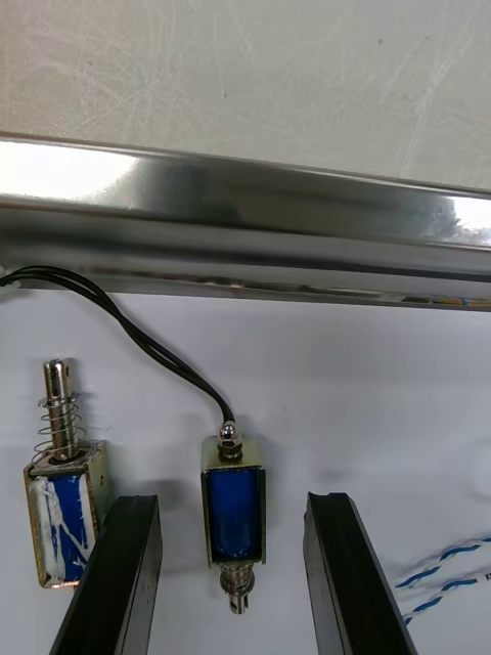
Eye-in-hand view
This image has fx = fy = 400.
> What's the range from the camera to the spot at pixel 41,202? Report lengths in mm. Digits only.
66
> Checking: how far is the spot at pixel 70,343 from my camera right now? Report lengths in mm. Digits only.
100
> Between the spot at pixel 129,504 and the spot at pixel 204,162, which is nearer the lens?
spot at pixel 204,162
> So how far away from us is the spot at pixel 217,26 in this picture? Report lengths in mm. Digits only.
93
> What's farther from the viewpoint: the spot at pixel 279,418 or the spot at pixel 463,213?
spot at pixel 279,418
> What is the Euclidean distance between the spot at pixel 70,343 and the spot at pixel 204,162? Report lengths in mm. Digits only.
58
